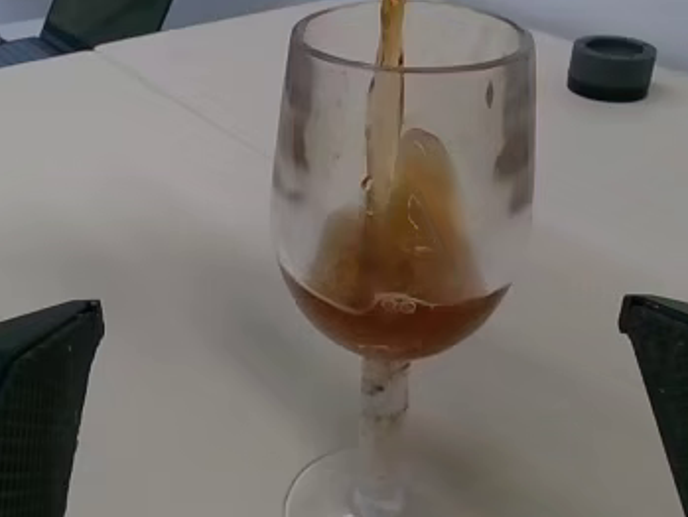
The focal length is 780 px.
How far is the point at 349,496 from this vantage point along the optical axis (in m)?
0.271

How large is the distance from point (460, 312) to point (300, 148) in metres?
0.057

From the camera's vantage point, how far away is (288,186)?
198mm

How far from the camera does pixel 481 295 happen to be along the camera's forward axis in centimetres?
19.7

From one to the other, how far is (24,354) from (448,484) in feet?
0.738

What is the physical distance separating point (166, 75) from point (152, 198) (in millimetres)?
218

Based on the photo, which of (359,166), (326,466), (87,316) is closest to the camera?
(87,316)

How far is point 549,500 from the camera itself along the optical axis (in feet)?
0.898

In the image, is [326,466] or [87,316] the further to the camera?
[326,466]

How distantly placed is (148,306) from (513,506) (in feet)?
0.603

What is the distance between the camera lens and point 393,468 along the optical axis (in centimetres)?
25.6

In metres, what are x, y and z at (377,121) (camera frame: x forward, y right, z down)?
(0.176, 0.007, -0.031)

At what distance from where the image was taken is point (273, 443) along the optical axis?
0.956 feet

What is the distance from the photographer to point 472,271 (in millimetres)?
193

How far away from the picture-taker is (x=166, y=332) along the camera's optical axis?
343 mm

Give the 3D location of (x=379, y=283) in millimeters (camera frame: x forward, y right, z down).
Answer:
(192, 8, 6)

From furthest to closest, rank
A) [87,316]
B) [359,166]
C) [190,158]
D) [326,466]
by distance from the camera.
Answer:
[190,158], [326,466], [359,166], [87,316]

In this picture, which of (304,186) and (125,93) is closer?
(304,186)

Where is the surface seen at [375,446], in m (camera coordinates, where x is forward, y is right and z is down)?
(0.248, 0.010, 0.060)

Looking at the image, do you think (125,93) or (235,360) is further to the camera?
(125,93)

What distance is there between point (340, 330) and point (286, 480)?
9.6cm

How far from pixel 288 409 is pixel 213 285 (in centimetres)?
9.3

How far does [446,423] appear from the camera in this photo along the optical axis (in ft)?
0.993
